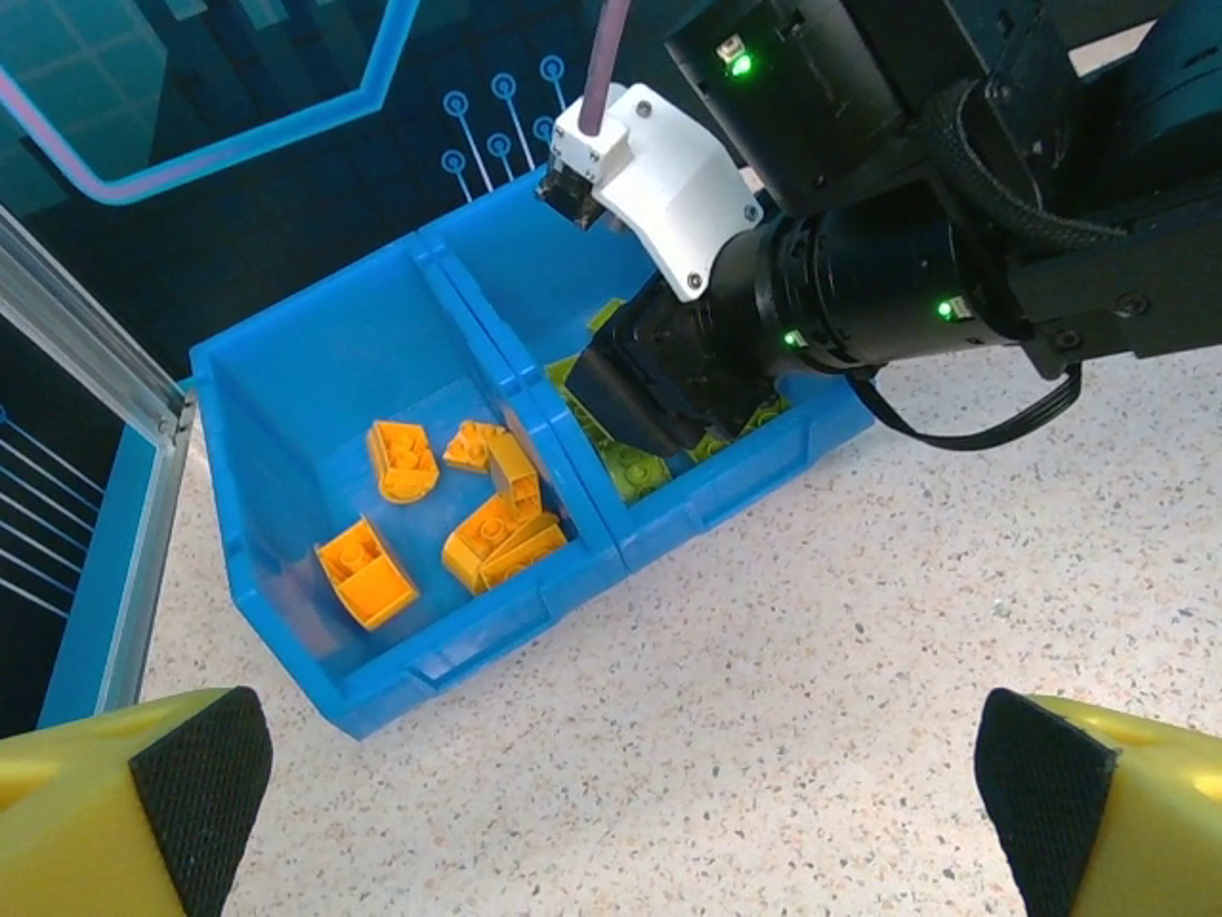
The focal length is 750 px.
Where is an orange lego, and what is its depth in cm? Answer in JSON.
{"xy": [375, 591], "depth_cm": 38.9}
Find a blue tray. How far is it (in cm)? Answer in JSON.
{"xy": [503, 249], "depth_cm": 47.6}
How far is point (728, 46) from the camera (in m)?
0.177
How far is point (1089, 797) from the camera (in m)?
0.072
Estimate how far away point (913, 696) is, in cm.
32.7
